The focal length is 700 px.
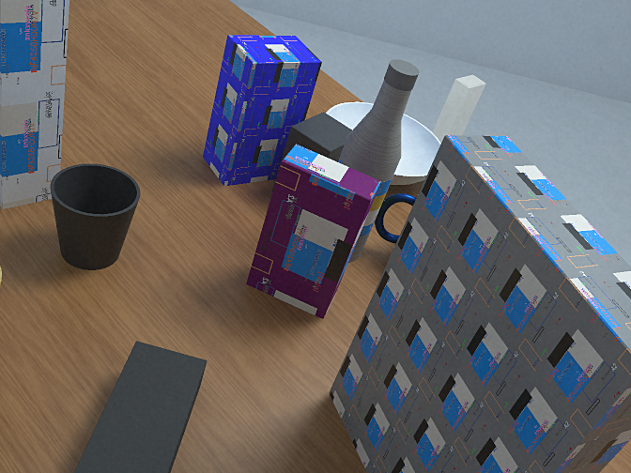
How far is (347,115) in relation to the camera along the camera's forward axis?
3.235 feet

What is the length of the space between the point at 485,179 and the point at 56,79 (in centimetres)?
42.0

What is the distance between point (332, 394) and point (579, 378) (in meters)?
0.297

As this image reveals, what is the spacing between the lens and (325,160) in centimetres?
64.0

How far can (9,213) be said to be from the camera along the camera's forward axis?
0.706 m

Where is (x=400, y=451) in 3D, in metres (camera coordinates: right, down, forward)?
(0.066, 0.166, 0.536)

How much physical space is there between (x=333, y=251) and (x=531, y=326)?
0.280m

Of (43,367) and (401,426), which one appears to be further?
(43,367)

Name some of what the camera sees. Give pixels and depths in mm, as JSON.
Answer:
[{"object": "box", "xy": [311, 230], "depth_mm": 651}, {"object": "cup", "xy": [93, 195], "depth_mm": 690}]

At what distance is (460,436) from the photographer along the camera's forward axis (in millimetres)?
467

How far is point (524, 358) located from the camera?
0.408 meters

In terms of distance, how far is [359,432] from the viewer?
591 millimetres

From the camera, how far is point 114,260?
2.252 feet

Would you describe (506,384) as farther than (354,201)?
No

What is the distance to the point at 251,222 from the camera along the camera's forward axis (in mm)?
794

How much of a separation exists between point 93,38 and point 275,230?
0.526 m

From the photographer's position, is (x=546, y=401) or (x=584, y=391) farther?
(x=546, y=401)

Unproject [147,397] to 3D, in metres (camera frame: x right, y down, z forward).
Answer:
(-0.128, 0.123, 0.543)
